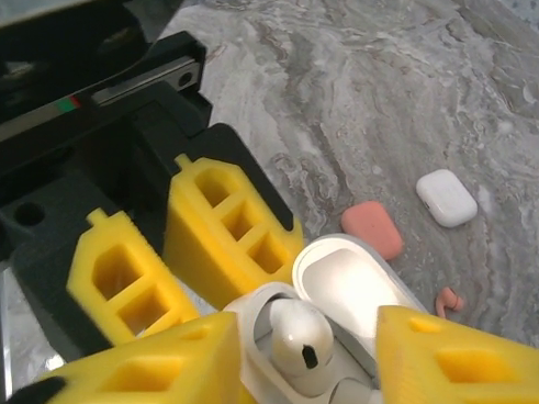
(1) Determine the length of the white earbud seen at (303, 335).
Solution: 2.2 cm
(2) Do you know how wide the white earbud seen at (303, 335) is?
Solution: 1.4 cm
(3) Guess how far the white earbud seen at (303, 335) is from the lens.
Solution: 9.4 cm
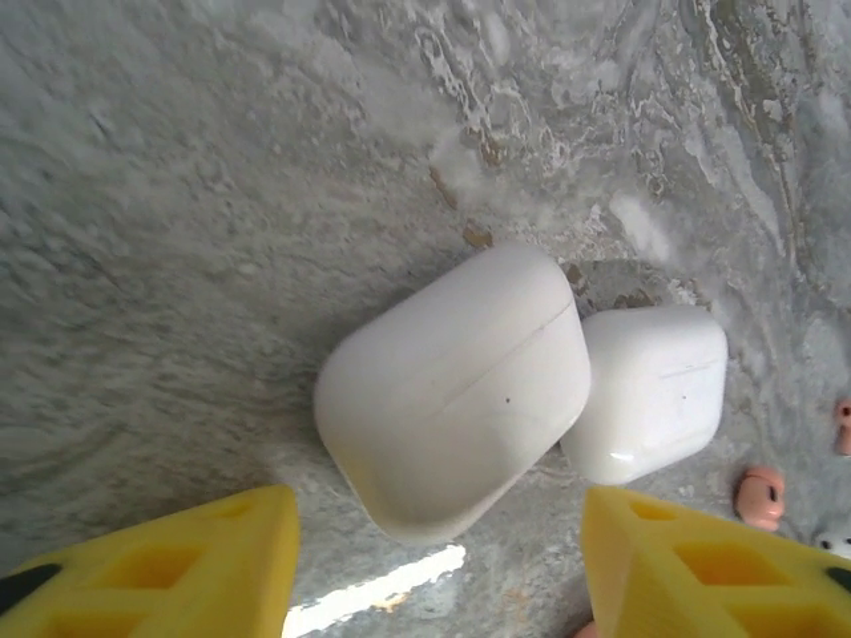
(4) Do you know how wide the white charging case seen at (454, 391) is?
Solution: 5.6 cm
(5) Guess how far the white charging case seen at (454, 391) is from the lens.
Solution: 9.0 cm
